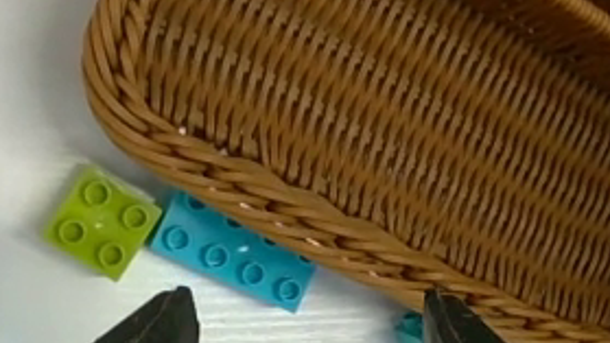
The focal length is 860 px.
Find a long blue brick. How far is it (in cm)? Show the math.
Position in the image: (232, 254)
Opposite edges: (162, 220), (305, 291)
Size in the image = sqrt((305 - 162)^2 + (291 - 220)^2) = 160 px
Physical size ≈ 6.1 cm
Distance = focal length * physical size / size in the image = 860 * 6.1 / 160 = 32.8 cm
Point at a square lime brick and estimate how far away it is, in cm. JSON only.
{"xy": [103, 221], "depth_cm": 30.6}
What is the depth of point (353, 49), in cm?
34.9
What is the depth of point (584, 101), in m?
0.40
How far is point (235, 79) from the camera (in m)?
0.33
